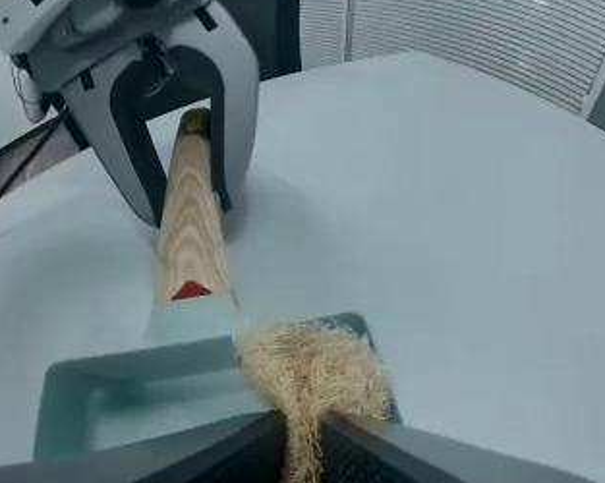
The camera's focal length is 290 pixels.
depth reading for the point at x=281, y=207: 23 centimeters
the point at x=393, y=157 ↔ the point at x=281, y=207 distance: 13 centimeters
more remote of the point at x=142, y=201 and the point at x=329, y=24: the point at x=329, y=24
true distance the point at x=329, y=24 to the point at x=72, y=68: 151 centimeters
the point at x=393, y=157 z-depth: 28 centimeters
